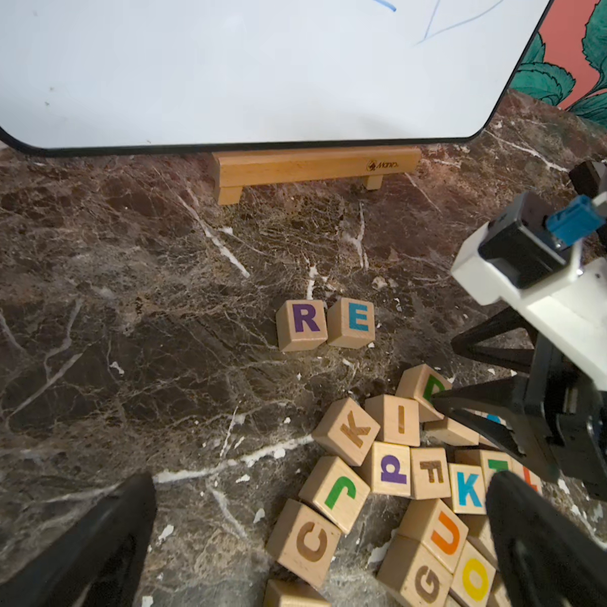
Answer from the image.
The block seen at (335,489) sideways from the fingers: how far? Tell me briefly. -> For the block seen at (335,489): 0.013 m to the right.
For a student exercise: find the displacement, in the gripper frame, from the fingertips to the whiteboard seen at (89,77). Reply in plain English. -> Roughly 0.122 m to the left, 0.103 m up and 0.152 m forward.
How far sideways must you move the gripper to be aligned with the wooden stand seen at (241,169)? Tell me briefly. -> Estimate: 0.052 m to the left.
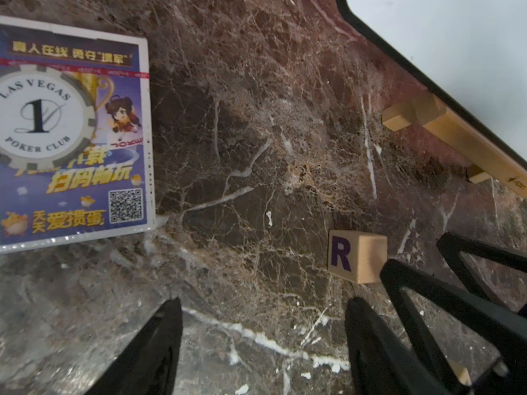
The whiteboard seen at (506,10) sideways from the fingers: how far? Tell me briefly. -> For the whiteboard: 0.139 m to the right.
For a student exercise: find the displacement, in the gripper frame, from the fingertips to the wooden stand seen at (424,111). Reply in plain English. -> Roughly 0.124 m to the right, 0.026 m up and 0.133 m forward.
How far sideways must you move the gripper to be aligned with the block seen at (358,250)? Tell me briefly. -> Estimate: 0.065 m to the right.
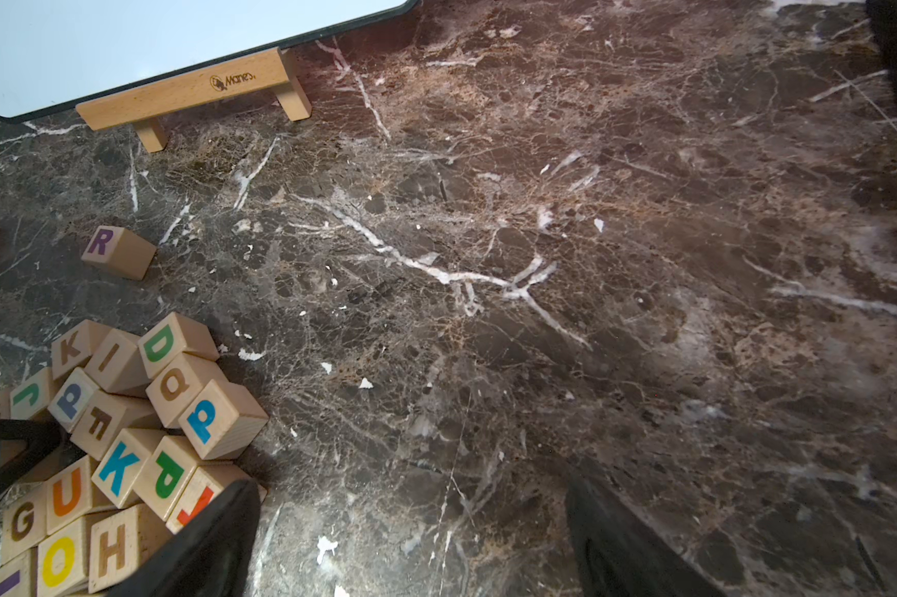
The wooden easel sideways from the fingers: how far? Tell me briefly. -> For the wooden easel: 0.105 m to the left.
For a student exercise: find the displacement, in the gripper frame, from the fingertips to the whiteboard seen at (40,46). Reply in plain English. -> Roughly 0.294 m to the left, 0.132 m up and 0.263 m forward.
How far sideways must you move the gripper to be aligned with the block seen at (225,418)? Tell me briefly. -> Estimate: 0.100 m to the left.
